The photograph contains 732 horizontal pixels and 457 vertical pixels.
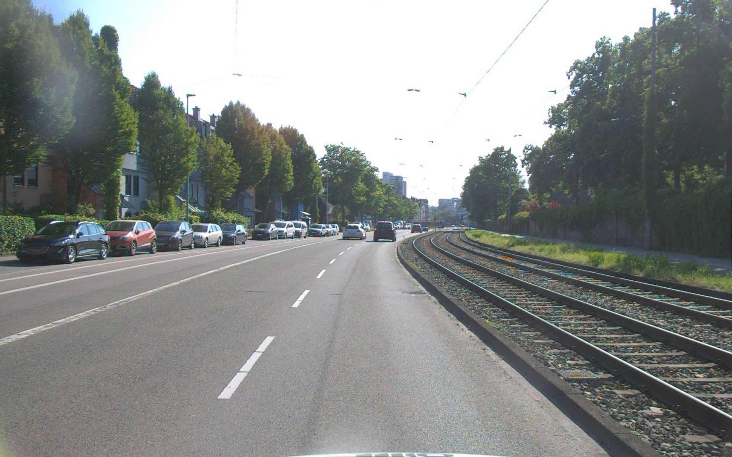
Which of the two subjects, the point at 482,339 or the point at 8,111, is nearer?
the point at 482,339

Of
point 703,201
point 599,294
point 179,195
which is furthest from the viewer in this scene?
point 179,195

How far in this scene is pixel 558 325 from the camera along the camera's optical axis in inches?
384

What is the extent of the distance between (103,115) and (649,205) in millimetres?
28683

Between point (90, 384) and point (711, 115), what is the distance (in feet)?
120

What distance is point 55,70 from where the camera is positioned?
82.5 ft

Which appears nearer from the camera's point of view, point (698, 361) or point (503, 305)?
point (698, 361)

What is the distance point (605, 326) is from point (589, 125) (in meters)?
40.8

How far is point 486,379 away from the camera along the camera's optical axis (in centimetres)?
611

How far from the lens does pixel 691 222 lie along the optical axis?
1131 inches

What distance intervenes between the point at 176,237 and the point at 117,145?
215 inches

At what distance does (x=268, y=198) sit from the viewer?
7280 centimetres

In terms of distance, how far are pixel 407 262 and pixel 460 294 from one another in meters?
10.3

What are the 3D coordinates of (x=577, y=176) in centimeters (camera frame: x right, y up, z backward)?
(1964, 445, -5885)

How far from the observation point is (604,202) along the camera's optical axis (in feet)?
136

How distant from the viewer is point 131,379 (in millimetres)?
5958

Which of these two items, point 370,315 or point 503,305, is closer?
point 370,315

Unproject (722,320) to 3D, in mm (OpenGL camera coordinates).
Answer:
(5672, -1482, -9955)

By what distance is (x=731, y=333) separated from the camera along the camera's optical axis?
8.94 meters

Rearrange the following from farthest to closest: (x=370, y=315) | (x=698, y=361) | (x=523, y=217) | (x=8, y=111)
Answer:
(x=523, y=217) > (x=8, y=111) > (x=370, y=315) > (x=698, y=361)

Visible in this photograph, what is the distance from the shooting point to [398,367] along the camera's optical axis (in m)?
6.61

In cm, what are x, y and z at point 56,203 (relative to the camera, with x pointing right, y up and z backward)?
(-1906, 121, -3726)

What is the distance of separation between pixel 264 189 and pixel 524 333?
211 feet
